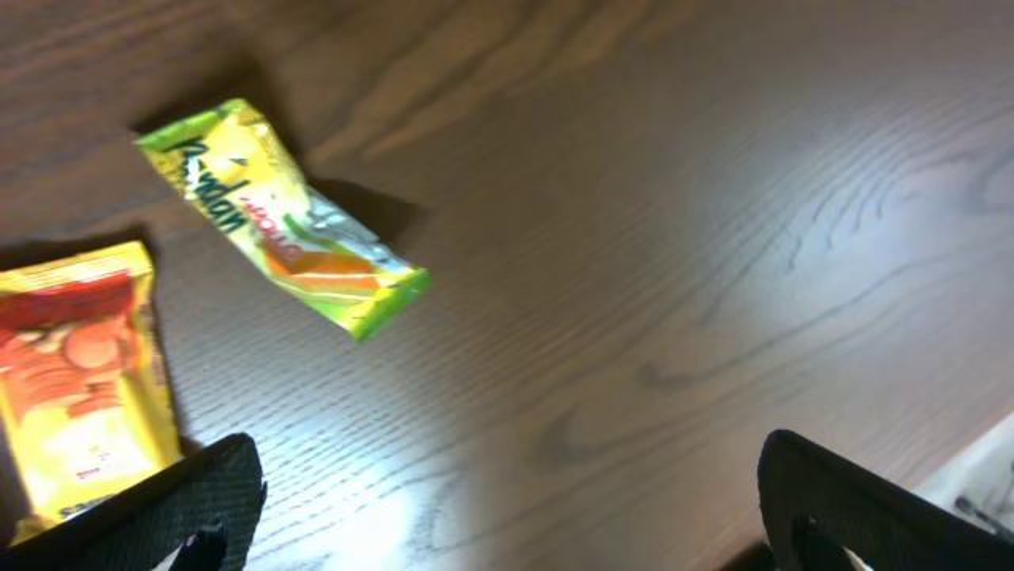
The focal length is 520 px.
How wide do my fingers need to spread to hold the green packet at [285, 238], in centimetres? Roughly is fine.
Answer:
approximately 4 centimetres
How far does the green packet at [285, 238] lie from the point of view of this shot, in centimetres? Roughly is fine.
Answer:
approximately 22 centimetres
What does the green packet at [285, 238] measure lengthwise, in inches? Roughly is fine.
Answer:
approximately 5 inches
